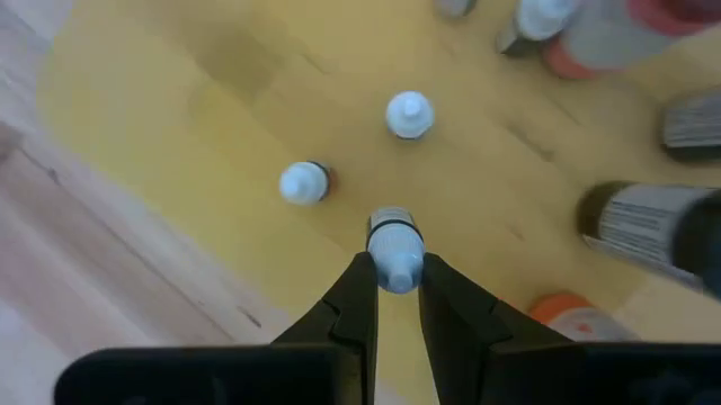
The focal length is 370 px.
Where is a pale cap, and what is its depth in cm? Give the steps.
Location: (393, 243)
Edge pixels: (373, 258), (423, 258)
Span in pixels = 423 - 373 = 50 px
Real span ≈ 1.3 cm
Distance from the camera = focal length · real span / span in pixels = 370 · 1.3 / 50 = 9.6 cm
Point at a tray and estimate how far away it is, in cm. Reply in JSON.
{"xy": [225, 101], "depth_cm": 18.2}
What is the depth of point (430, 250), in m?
0.181
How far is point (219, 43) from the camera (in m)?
0.179
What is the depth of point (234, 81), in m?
0.180
